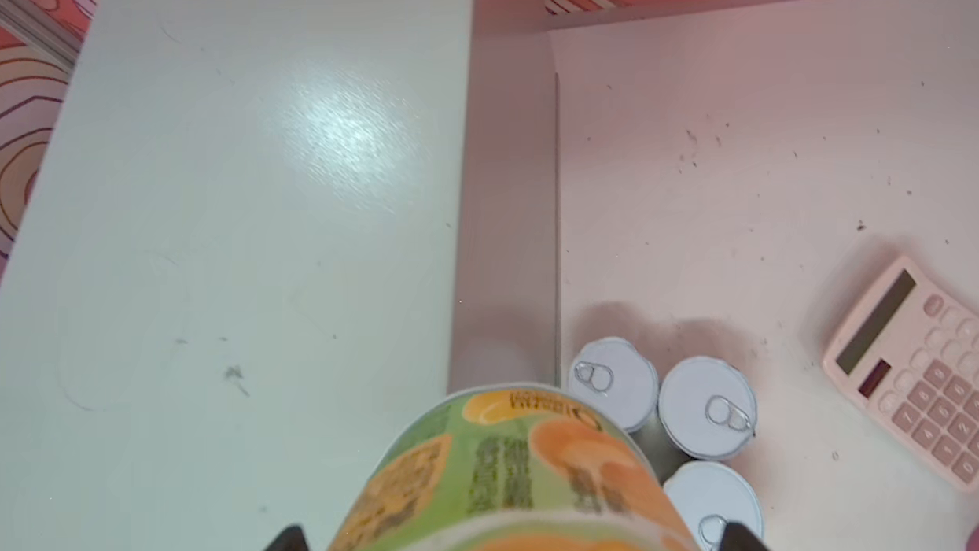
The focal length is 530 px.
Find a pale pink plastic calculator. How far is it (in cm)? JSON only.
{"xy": [929, 367], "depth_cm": 43.1}
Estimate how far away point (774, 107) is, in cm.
55.8
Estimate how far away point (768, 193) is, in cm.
53.0
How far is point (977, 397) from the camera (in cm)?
42.1
